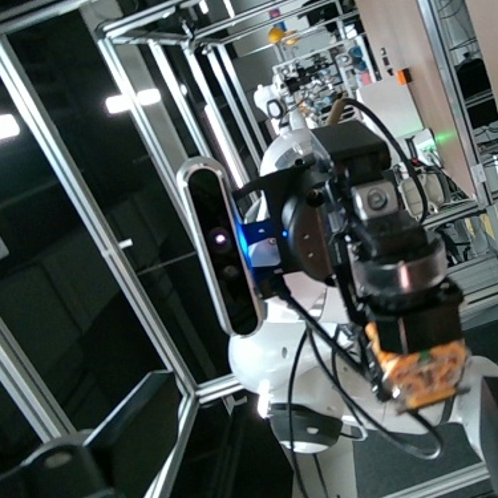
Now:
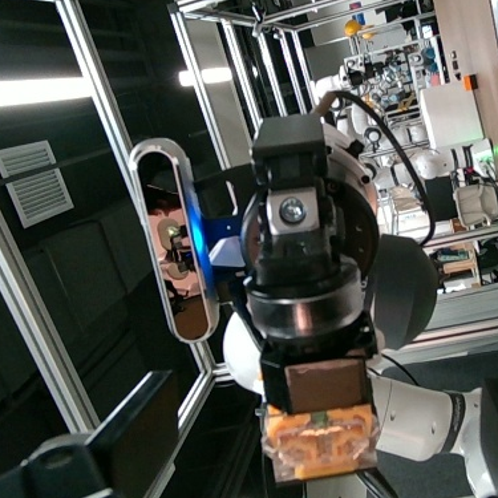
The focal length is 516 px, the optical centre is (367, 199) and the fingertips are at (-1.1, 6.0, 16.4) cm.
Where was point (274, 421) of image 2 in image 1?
[391, 364]
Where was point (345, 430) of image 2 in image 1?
[445, 363]
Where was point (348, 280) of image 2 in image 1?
[437, 248]
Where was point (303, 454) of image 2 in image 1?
[414, 387]
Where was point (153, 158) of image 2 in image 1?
[201, 172]
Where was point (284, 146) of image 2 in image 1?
[357, 148]
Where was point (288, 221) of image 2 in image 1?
[374, 207]
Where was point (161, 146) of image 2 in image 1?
[203, 163]
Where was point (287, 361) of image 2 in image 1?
[399, 313]
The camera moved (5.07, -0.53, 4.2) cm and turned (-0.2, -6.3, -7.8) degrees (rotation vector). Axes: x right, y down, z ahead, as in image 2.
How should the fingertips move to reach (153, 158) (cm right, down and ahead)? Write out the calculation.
Same point in image 1: (201, 172)
Lens distortion: small
Corrected for the turn = (201, 172) rotated by (0.2, 6.3, 7.8) degrees = (267, 153)
Disparity in x = 267 - 153 = 114 px
Pixels from centre = 267 - 367 = -100 px
Depth = (focal length * move right - pixels from centre * move ahead) / disparity = (516 * 5.07 - (-100) * 4.2) / 114 = (2616.12 - (-420)) / 114 = 3036.12 / 114 = 26.6 cm
Right of the camera = (x - centre x) * depth / focal length = (153 - 367) * 26.6 / 516 = -11.0 cm
Down from the camera = (y - centre y) * depth / focal length = (158 - 199) * 26.6 / 516 = -2.1 cm
Offset = (right, down, depth) - fingertips = (-11.0, -2.1, 26.6) - (-1.1, 6.0, 16.4) = (-9.9, -8.1, 10.2) cm
Would the fingertips close on that exact spot? no
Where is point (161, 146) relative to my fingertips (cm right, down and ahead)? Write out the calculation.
Same point in image 1: (203, 163)
Lens distortion: small
Corrected for the turn = (203, 163) rotated by (0.2, 6.3, 7.8) degrees = (270, 145)
Disparity in x = 270 - 161 = 109 px
Pixels from centre = 270 - 367 = -97 px
Depth = (focal length * move right - pixels from centre * move ahead) / disparity = (516 * 5.07 - (-97) * 4.2) / 109 = (2616.12 - (-407.4)) / 109 = 3023.52 / 109 = 27.7 cm
Right of the camera = (x - centre x) * depth / focal length = (161 - 367) * 27.7 / 516 = -11.1 cm
Down from the camera = (y - centre y) * depth / focal length = (146 - 199) * 27.7 / 516 = -2.8 cm
Offset = (right, down, depth) - fingertips = (-11.1, -2.8, 27.7) - (-1.1, 6.0, 16.4) = (-10.0, -8.8, 11.3) cm
Would the fingertips close on that exact spot? no
